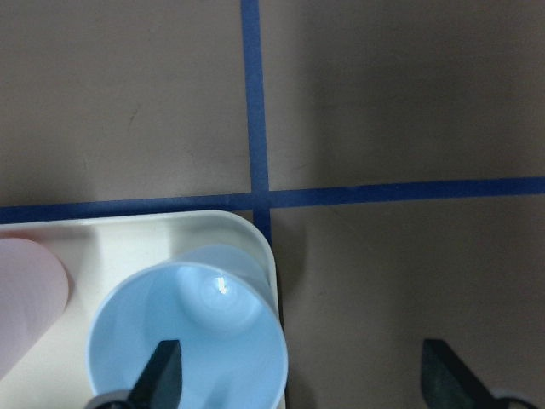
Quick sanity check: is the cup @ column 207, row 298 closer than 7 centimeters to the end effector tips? No
